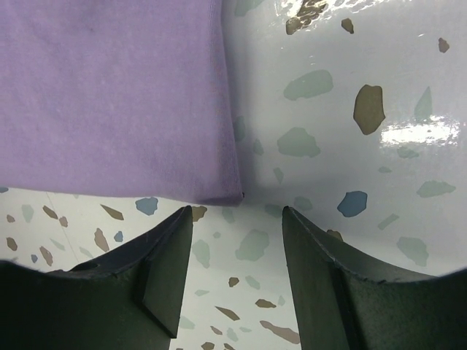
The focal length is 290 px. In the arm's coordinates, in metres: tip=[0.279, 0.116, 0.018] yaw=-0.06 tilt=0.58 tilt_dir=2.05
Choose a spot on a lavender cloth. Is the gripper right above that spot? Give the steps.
Lavender cloth: at (115, 109)
Spot straight below the gripper: (243, 205)
Error right in the image: about -0.065 m
Error up in the image: about 0.051 m
Image right, in the arm's axes = (cos(yaw), sin(yaw)) = (cos(-0.06), sin(-0.06)) = (0.998, -0.060)
Image up, in the arm's axes = (-sin(yaw), cos(yaw)) = (0.060, 0.998)
Move = error right * image right + error up * image up = -0.065 * (0.998, -0.060) + 0.051 * (0.060, 0.998) = (-0.062, 0.055) m
New position = tip + move = (0.279, 0.116) + (-0.062, 0.055) = (0.217, 0.171) m
Length of the move = sqrt((-0.062)^2 + 0.055^2) = 0.083 m
Lined up (within 0.02 m)? 0.083 >= 0.02, so no
